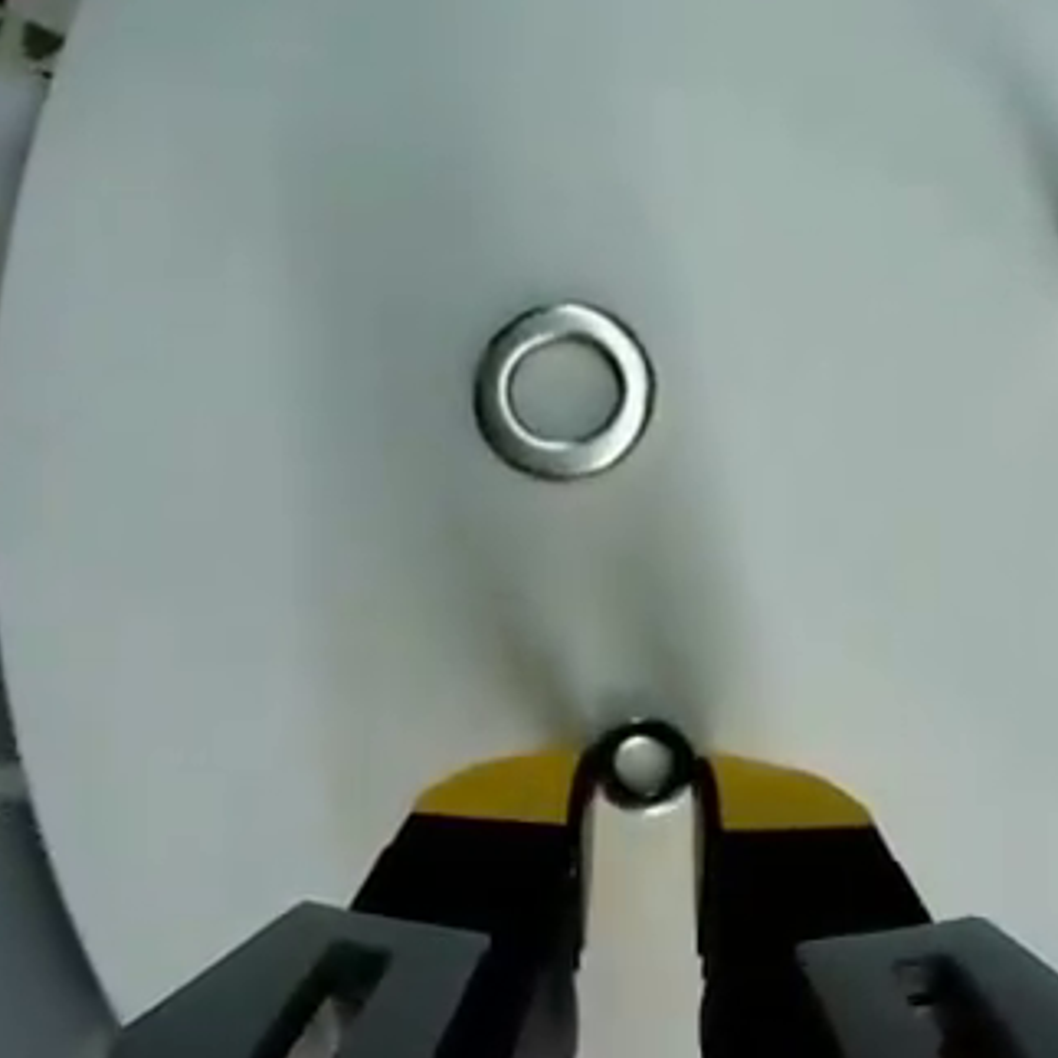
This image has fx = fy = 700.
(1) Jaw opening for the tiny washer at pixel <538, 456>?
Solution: 1.3 inches
